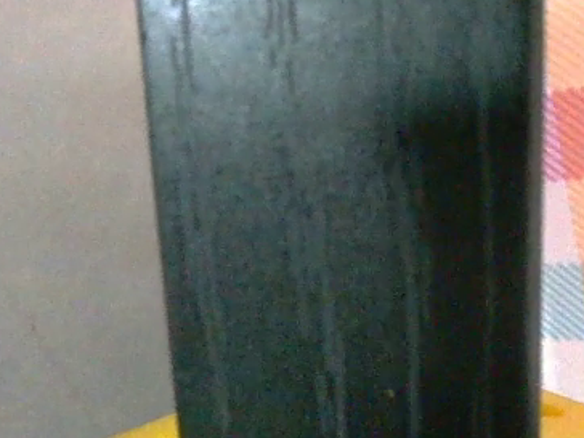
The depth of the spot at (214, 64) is 46 millimetres.
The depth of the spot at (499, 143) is 45 millimetres.
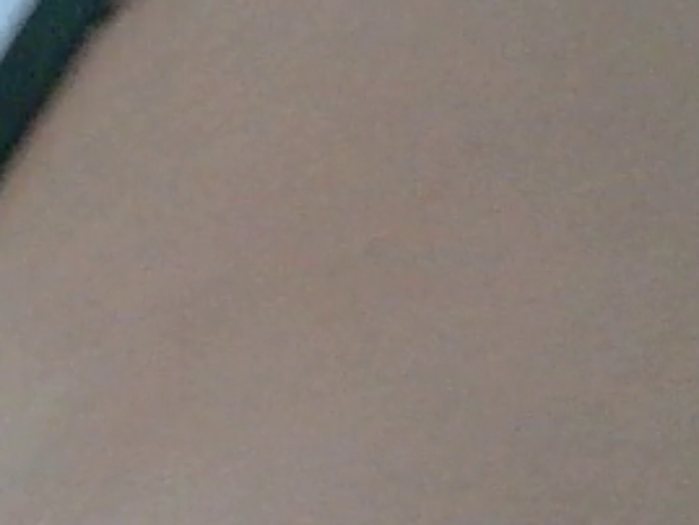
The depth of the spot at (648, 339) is 205 millimetres.
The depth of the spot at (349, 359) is 228 millimetres.
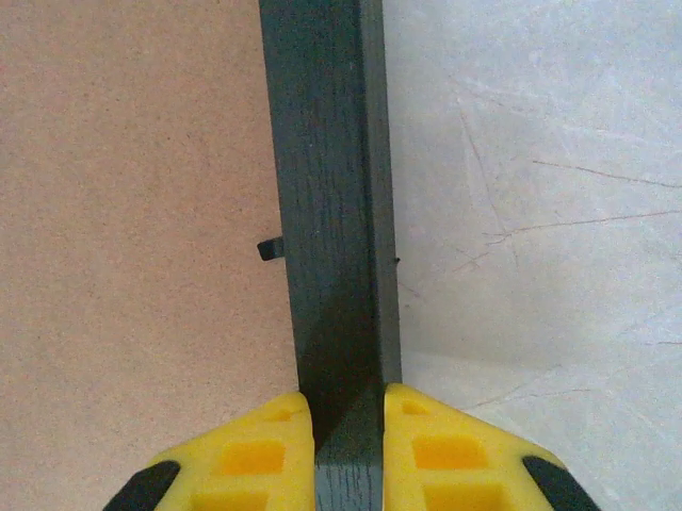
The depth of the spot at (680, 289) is 87 millimetres.
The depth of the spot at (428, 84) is 93 millimetres.
